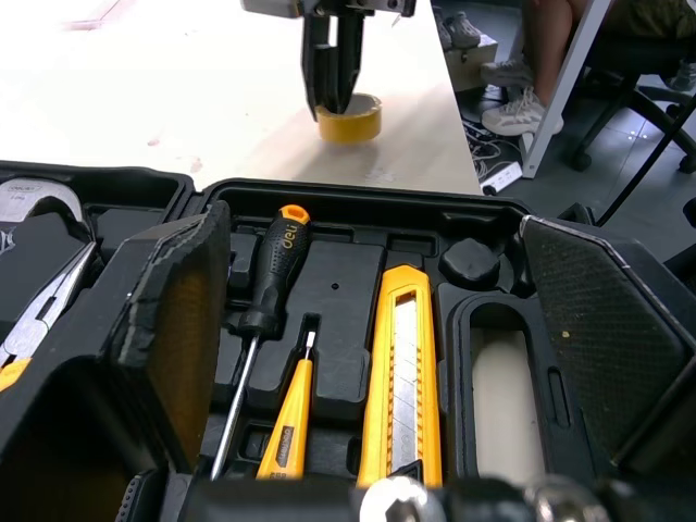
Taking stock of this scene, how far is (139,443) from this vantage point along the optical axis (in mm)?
63

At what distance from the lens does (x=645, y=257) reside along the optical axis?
0.067 meters

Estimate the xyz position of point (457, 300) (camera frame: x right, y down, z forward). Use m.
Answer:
(0.052, 0.019, 0.203)

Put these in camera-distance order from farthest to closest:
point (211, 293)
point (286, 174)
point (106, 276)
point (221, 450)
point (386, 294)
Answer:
1. point (286, 174)
2. point (386, 294)
3. point (221, 450)
4. point (211, 293)
5. point (106, 276)

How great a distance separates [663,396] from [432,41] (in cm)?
51.2

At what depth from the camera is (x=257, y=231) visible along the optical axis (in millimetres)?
249

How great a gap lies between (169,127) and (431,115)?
0.748 ft

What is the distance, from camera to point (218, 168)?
0.323m

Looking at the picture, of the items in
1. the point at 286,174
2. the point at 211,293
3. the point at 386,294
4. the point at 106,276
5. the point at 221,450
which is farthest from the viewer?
the point at 286,174

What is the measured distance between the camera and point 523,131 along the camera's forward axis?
1.416 meters

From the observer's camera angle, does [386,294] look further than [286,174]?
No

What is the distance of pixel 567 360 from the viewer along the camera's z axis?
3.23 inches

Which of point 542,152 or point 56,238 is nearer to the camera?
point 56,238

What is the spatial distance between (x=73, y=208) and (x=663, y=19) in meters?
1.505

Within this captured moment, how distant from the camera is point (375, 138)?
34.5 cm

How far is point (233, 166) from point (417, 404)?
0.229 m

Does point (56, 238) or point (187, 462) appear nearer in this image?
point (187, 462)

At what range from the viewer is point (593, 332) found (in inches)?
2.87

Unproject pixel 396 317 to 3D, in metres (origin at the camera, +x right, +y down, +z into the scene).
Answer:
(0.023, 0.027, 0.205)

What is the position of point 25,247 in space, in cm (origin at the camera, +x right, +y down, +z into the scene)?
(-17.0, -0.7, 22.2)

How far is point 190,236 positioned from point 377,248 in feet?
0.517

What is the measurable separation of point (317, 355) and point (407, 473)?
0.061 metres

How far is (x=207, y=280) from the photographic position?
0.079 metres
